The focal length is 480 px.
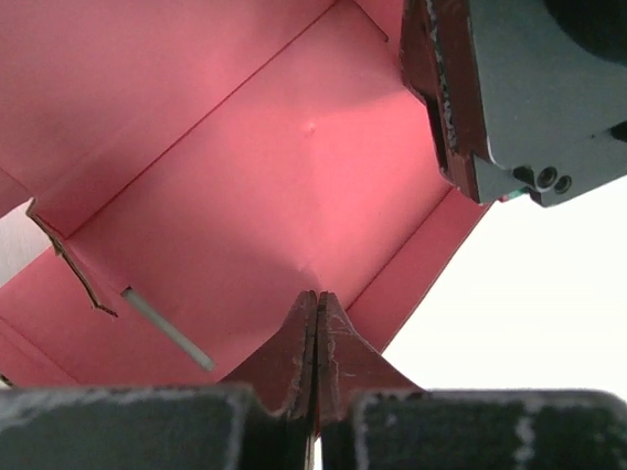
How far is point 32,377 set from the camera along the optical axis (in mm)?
123

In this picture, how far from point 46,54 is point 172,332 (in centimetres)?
8.2

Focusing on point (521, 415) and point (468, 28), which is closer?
point (521, 415)

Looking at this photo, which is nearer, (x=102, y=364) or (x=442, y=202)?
(x=102, y=364)

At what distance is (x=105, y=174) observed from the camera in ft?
0.430

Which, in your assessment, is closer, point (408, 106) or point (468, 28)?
point (468, 28)

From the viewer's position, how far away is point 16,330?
130 millimetres

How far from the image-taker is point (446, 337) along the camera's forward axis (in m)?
0.169

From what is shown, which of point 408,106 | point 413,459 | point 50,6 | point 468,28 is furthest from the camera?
point 408,106

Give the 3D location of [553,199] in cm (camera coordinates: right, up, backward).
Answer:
(4.4, 0.7, -8.6)

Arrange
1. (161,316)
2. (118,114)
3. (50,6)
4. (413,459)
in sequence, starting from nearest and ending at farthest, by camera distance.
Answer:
(413,459)
(50,6)
(118,114)
(161,316)

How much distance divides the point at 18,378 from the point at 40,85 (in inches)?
2.84

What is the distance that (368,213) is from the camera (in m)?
0.162

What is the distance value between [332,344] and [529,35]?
2.57 inches

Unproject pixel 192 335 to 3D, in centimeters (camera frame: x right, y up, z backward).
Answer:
(-3.7, -3.1, -14.5)

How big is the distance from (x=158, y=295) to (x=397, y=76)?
0.109 metres

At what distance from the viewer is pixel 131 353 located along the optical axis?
139mm

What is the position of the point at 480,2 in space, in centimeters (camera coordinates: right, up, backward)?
(2.2, 3.1, -6.4)

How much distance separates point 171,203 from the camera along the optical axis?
0.145 metres

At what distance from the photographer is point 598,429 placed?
31 mm

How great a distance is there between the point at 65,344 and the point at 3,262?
2.8 cm

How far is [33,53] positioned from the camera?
91 mm
